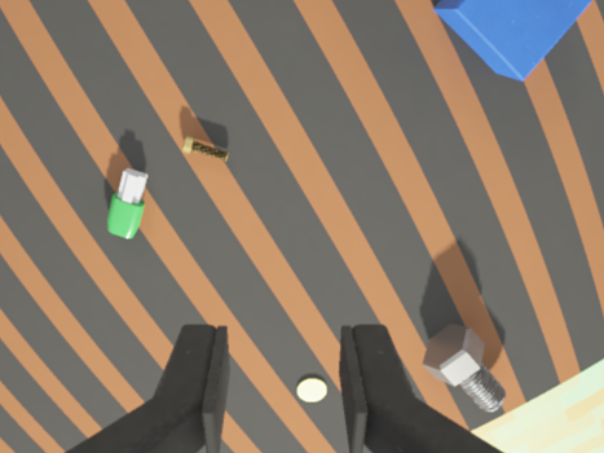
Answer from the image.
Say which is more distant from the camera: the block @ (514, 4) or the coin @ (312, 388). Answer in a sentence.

In this photo, of the block @ (514, 4) and the coin @ (312, 388), the more distant one is the coin.

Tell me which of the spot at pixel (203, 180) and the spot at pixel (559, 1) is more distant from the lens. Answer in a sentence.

Comparing the spot at pixel (203, 180) with the spot at pixel (559, 1), the object at greater depth is the spot at pixel (203, 180).

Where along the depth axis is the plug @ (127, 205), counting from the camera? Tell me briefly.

Measured from the camera, the plug @ (127, 205) is 27.6 centimeters away.

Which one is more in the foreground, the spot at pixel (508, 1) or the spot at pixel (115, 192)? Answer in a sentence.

In the depth comparison of the spot at pixel (508, 1) and the spot at pixel (115, 192), the closer one is the spot at pixel (508, 1).

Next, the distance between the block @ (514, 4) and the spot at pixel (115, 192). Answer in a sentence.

Going straight from the block @ (514, 4) to the spot at pixel (115, 192) covers 22.2 centimeters.

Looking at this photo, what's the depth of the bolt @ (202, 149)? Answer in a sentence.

The camera sees the bolt @ (202, 149) at a depth of 27.2 centimeters.

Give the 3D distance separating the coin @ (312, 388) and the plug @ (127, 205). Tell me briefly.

Straight-line distance, the coin @ (312, 388) to the plug @ (127, 205): 16.0 centimeters.

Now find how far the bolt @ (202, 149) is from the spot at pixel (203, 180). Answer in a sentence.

The spot at pixel (203, 180) and the bolt @ (202, 149) are 2.0 centimeters apart.

